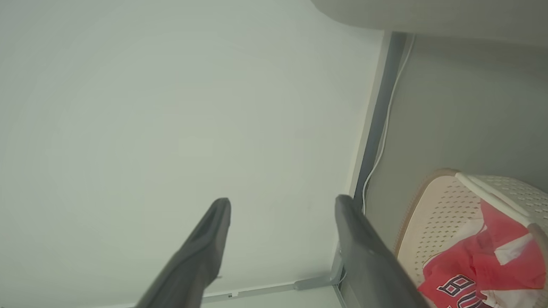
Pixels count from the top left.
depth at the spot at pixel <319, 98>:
29.3 in
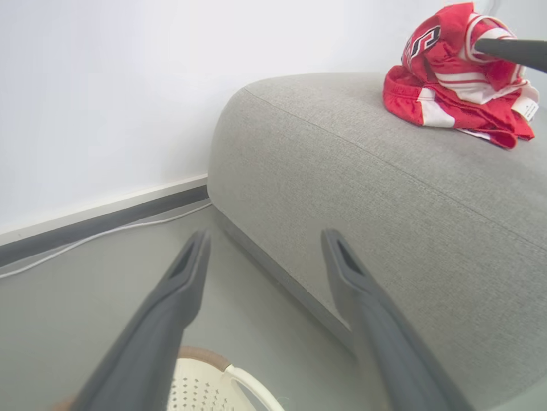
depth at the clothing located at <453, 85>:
13.3 in
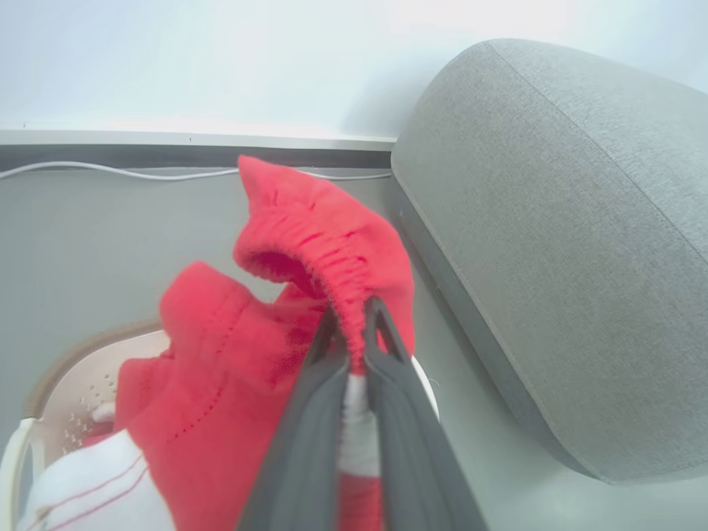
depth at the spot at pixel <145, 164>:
23.0 in
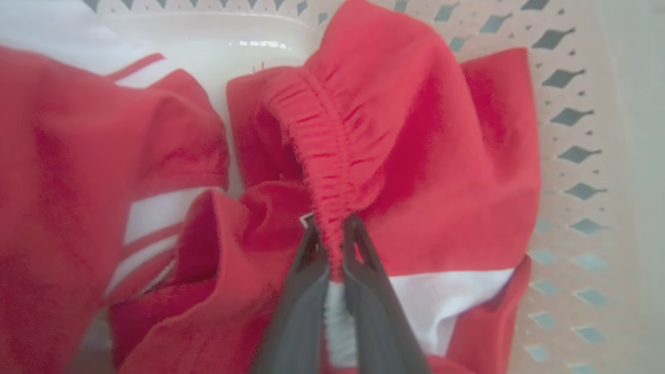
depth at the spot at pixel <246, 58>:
6.8 in
